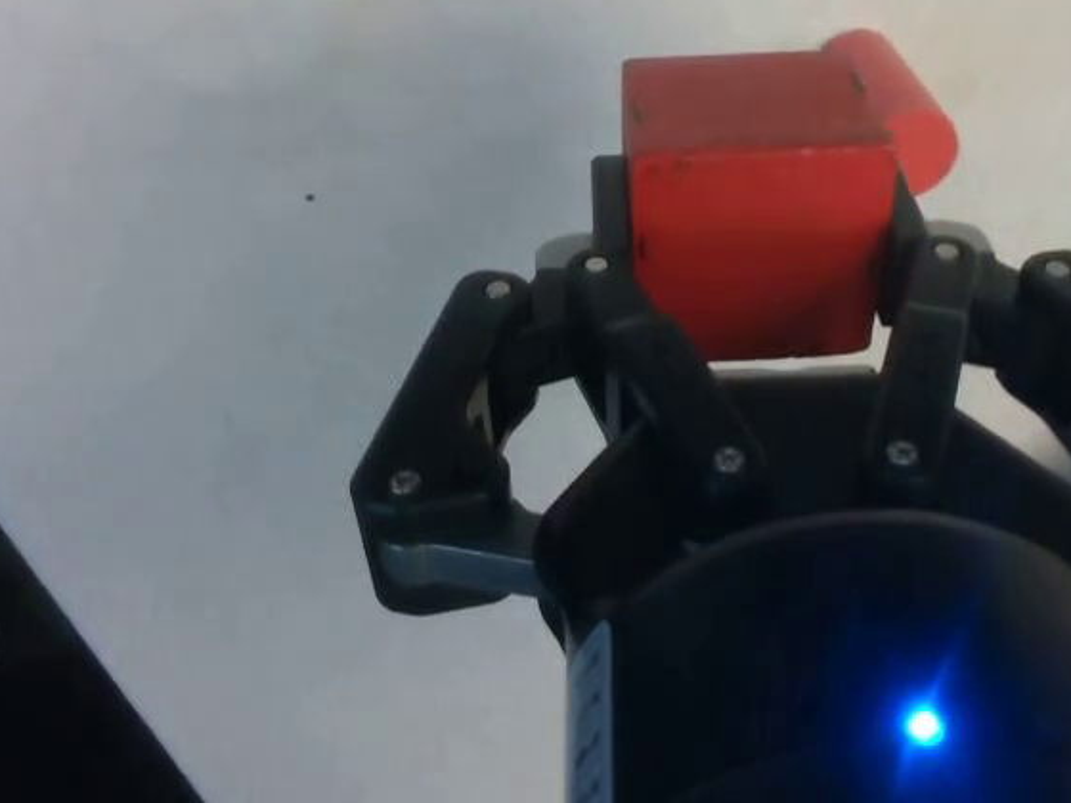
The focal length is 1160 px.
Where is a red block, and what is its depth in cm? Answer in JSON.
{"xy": [762, 157], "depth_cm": 18.5}
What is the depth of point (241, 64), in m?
0.362
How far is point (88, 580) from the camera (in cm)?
48.5
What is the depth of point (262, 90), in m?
0.368
